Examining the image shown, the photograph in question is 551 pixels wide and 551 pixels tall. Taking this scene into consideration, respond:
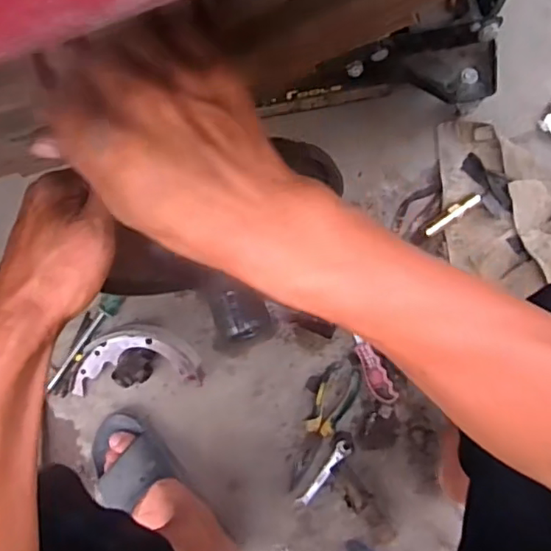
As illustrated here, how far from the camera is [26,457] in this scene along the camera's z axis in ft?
1.124

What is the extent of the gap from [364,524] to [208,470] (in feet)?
0.781

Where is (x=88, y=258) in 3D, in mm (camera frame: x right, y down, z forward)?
(-111, -10, 342)

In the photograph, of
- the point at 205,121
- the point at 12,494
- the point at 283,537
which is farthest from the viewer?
the point at 283,537

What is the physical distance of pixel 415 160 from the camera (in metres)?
0.930

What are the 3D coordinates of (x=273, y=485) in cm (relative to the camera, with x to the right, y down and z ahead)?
(-0.3, 31.0, 84.9)

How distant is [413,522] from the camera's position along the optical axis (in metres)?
0.845

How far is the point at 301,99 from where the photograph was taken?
91.6 cm

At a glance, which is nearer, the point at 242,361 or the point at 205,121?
the point at 205,121

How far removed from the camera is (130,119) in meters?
0.260

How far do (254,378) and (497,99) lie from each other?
1.972 feet

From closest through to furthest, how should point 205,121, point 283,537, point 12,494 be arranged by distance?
1. point 205,121
2. point 12,494
3. point 283,537

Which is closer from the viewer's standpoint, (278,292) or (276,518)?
(278,292)

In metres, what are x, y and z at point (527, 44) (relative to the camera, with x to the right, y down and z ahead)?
(0.415, -0.380, 0.948)

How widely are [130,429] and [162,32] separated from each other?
66.1cm

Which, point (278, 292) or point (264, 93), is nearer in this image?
point (278, 292)

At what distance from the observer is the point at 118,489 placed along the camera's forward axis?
2.615 feet

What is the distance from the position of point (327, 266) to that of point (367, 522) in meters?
0.648

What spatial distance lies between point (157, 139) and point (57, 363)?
729mm

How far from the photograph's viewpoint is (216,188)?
0.274 meters

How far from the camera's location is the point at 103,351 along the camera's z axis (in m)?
0.859

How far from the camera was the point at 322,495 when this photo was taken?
2.729ft

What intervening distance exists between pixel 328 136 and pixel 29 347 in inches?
26.51
